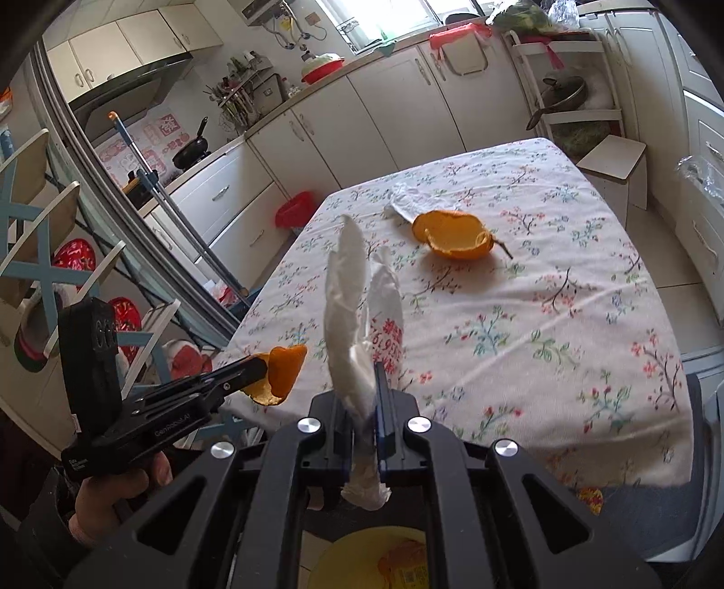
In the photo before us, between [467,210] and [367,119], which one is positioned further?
[367,119]

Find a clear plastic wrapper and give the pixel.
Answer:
(403, 202)

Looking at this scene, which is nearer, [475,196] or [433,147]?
[475,196]

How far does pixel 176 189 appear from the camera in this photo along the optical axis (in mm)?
1027

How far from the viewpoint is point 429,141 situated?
114.4 cm

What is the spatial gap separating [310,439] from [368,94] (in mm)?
1403

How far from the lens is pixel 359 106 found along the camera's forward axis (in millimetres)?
1101

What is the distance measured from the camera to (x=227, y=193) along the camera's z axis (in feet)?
4.238

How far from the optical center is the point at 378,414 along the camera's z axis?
3.44 inches

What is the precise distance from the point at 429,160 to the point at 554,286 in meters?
1.265

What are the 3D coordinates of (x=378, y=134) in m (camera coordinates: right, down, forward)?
(0.084, -0.837, 1.195)

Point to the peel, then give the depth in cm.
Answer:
(281, 374), 19.2 cm

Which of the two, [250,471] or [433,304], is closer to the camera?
[250,471]

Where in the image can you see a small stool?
(616, 166)

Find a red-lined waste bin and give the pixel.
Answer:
[297,209]

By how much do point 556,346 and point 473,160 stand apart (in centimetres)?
38.7

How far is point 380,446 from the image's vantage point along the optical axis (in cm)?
7.4

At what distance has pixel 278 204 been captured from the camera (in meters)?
1.594

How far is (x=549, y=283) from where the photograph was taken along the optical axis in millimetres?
187

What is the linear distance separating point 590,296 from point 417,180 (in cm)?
37.4

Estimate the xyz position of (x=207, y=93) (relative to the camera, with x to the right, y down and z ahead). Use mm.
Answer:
(-1213, -1648, 1451)

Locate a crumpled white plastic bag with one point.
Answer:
(353, 299)
